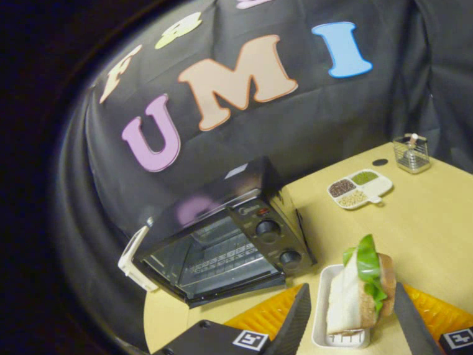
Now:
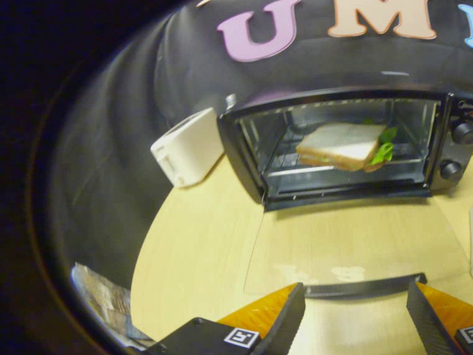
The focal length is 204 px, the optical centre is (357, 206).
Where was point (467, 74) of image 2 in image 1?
[345, 111]
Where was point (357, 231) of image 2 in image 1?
hidden
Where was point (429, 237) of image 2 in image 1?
hidden
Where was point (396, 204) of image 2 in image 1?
[265, 293]
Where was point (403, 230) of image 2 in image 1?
hidden
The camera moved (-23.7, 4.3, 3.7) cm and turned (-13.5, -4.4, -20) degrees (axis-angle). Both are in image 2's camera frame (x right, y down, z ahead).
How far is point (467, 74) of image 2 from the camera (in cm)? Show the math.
Match in image 1: (345, 111)
Lens distortion: too large to triangulate
Estimated depth ≈ 50.7 cm
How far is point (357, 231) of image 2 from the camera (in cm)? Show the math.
Match in image 1: hidden, so can't triangulate
Estimated depth ≈ 27.1 cm
